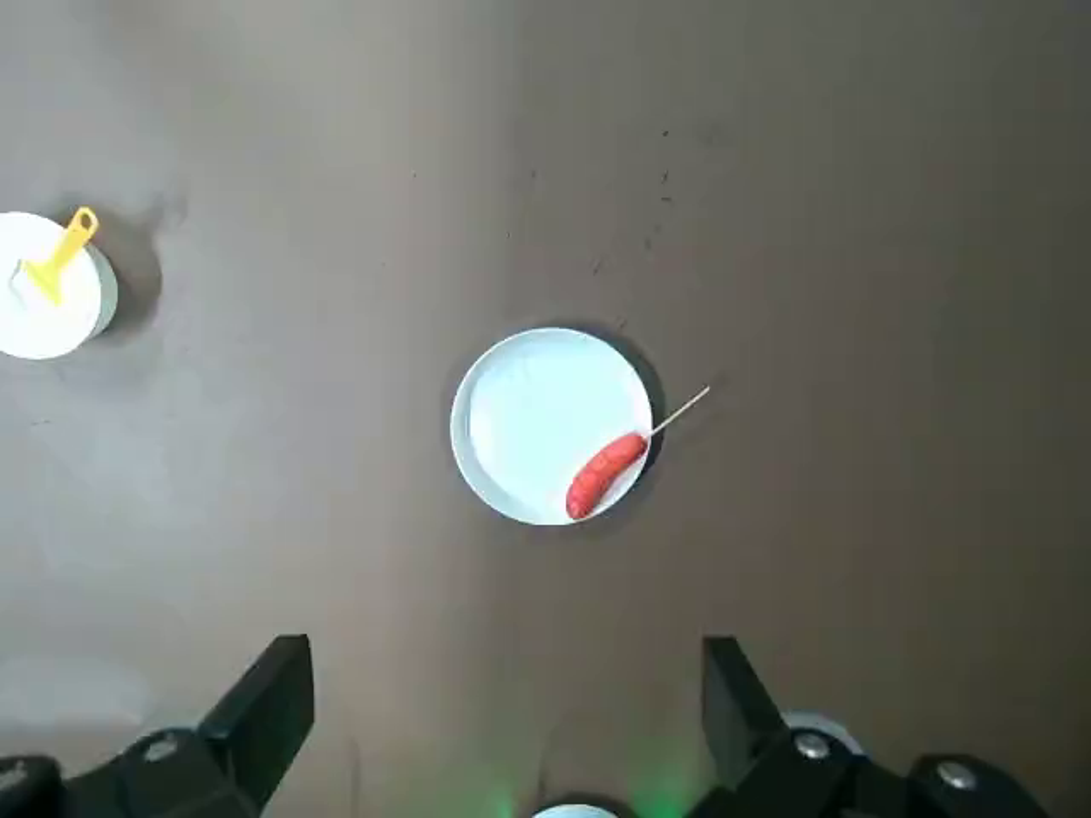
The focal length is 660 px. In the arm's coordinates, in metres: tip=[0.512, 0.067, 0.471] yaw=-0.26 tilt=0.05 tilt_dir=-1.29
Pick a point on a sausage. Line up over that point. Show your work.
Sausage: pixel (623, 452)
Going straight down, the gripper lands at: (527, 392)
Gap right in the image ≈ 0.086 m
Gap up in the image ≈ -0.054 m
Image right, in the arm's axes = (cos(yaw), sin(yaw)) = (cos(-0.26), sin(-0.26)) = (0.966, -0.257)
Image up, in the arm's axes = (-sin(yaw), cos(yaw)) = (0.257, 0.966)
Move = gap right × image right + gap up × image up = 0.086 × (0.966, -0.257) + (-0.054) × (0.257, 0.966) = (0.069, -0.074) m
Goal = tip + move = (0.512, 0.067) + (0.069, -0.074) = (0.581, -0.007) m
Distance to move = √(0.069² + (-0.074)²) = 0.101 m
Lined up before the move (within 0.02 m)? 0.101 ≥ 0.02, so no
